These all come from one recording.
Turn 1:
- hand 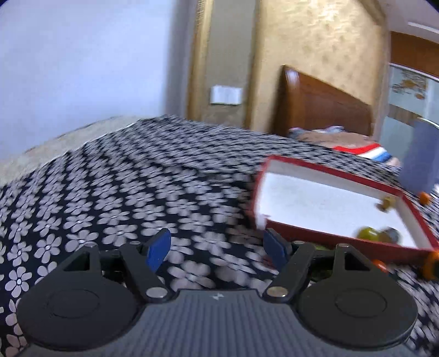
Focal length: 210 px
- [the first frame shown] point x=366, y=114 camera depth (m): 1.888
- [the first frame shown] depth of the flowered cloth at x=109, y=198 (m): 0.258
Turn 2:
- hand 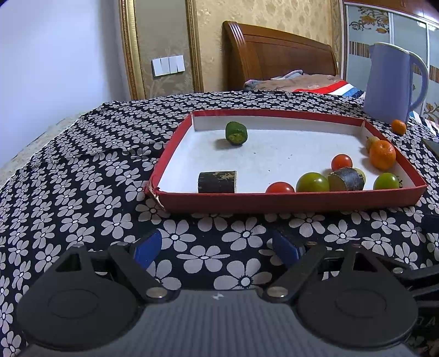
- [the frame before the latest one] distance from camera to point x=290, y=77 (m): 1.134
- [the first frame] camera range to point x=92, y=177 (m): 0.299
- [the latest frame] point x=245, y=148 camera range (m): 0.285
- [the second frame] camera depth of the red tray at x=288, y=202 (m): 0.169
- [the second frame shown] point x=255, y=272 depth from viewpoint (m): 0.132
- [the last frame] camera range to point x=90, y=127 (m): 0.463
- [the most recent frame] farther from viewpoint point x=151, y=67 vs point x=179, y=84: point x=179, y=84
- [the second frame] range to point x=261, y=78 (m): 1.213
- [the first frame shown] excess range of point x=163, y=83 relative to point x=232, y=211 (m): 0.647
